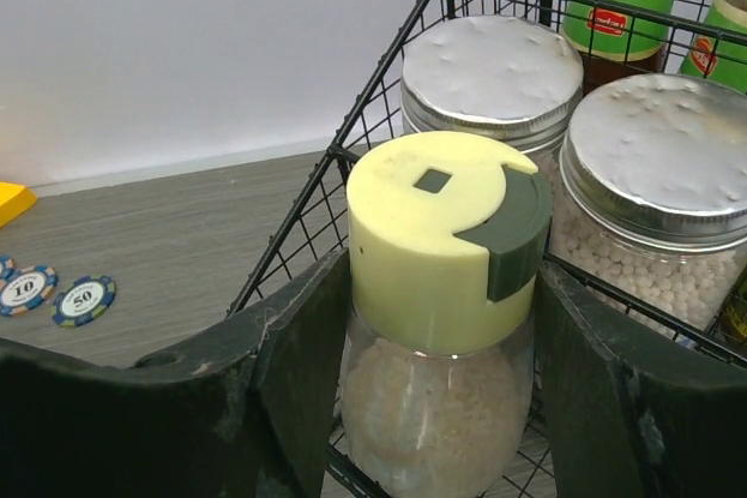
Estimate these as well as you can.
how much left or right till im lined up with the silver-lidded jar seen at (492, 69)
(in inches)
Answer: right 0.6
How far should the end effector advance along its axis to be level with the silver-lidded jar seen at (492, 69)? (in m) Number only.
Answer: 0.053
